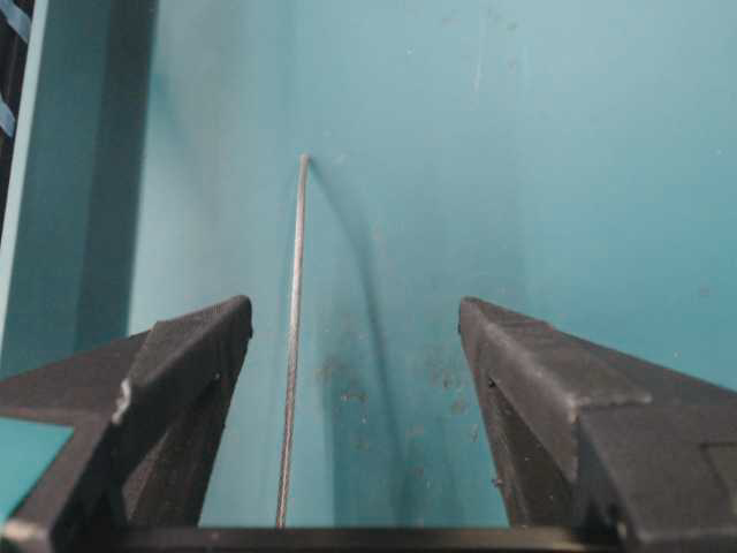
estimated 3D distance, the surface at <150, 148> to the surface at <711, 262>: 16 centimeters
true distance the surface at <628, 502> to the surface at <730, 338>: 14 centimeters
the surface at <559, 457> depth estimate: 10 centimeters
